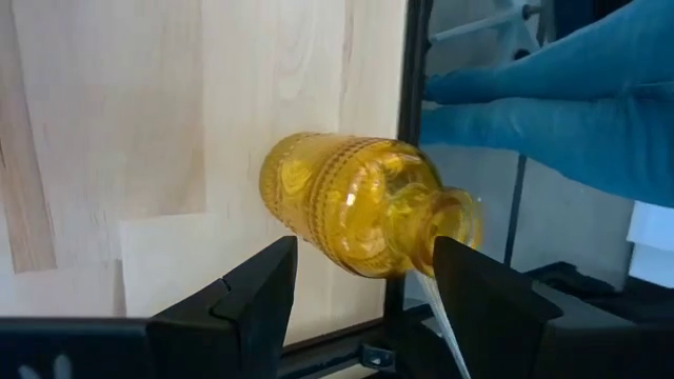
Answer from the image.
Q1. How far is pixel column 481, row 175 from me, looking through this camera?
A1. 1595 millimeters

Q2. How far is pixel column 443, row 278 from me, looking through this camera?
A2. 98 millimeters

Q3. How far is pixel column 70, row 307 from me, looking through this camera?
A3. 176 millimeters

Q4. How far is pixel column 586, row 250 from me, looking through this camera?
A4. 2236 millimeters

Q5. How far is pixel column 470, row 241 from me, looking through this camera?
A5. 126 millimeters

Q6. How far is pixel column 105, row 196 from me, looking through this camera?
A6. 174 millimeters

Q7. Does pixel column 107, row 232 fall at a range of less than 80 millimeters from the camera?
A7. no

